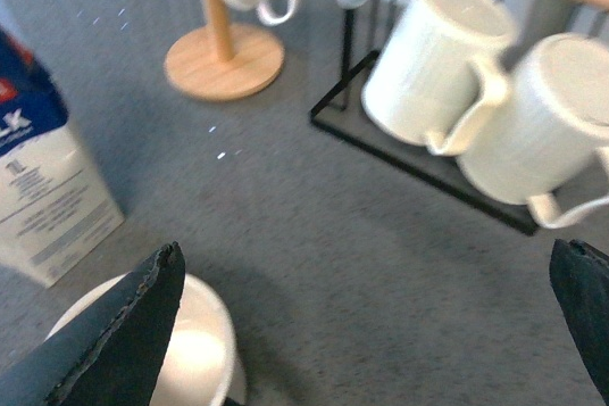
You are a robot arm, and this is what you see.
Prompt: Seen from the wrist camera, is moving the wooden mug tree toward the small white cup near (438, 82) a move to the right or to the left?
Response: Right.

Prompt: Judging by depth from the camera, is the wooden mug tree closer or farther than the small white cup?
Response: Farther.

